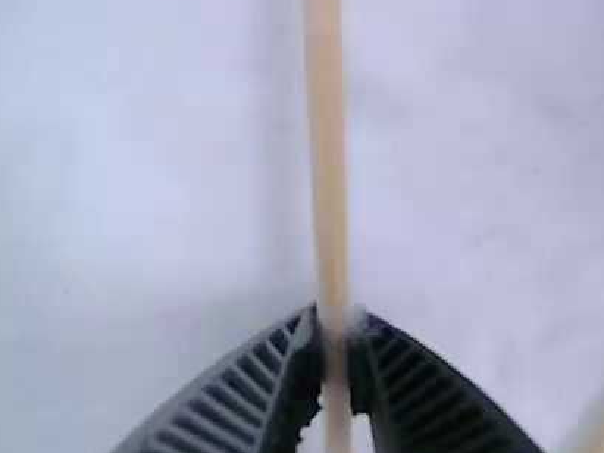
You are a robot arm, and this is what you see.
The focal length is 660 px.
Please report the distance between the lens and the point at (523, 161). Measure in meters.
0.117 m

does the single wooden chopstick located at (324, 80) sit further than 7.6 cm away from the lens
Yep

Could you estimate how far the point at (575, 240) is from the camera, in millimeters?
122 mm

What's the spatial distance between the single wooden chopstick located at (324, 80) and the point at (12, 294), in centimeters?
7.8 cm

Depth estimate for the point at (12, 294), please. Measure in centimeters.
14.1 cm

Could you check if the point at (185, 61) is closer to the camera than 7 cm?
Nope

